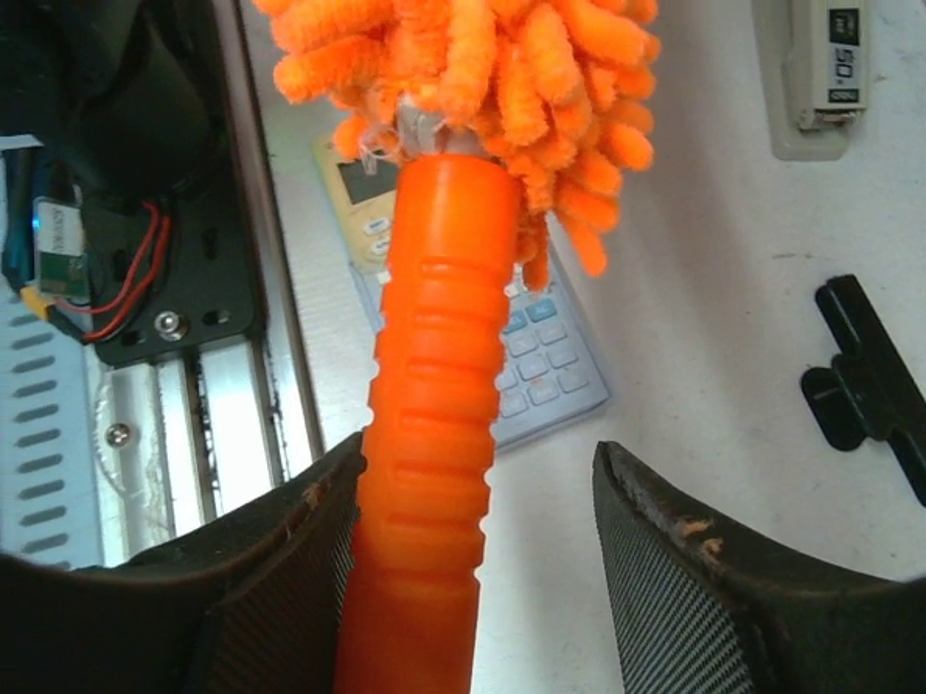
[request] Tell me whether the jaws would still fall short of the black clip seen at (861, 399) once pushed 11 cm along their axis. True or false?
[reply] false
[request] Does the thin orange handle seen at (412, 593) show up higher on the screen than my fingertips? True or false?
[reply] false
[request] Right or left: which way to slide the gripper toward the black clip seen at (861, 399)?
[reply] right
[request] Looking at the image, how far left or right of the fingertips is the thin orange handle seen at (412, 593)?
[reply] left: 0.012 m
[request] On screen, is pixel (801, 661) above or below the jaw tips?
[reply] below
